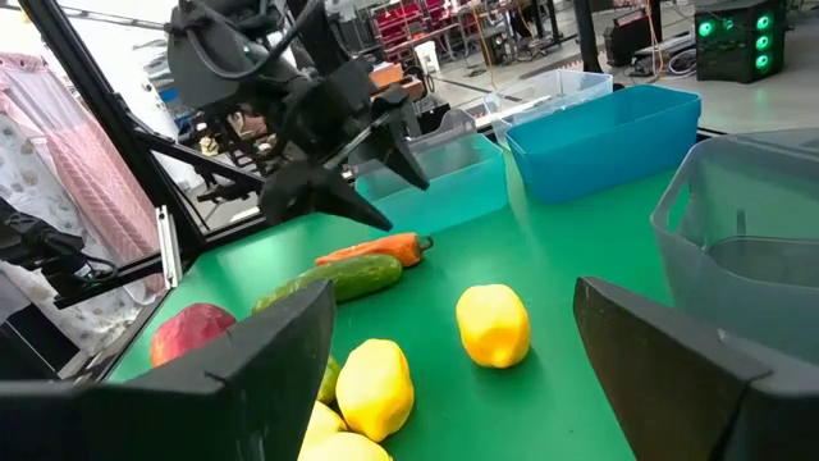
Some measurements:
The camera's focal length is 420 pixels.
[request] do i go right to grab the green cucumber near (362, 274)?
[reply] No.
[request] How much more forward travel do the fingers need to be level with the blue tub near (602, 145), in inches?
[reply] 14.8 in.
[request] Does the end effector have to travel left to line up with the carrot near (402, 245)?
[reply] Yes.
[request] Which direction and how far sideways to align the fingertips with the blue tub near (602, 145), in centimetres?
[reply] Right: 20.4 cm.
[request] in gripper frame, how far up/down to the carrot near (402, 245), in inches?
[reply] Down: 4.8 in.
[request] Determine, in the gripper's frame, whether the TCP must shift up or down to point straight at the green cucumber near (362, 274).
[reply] Down.
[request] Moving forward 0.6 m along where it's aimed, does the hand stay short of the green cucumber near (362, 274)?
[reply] No.
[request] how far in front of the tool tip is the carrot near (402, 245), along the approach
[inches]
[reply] 13.2 in.
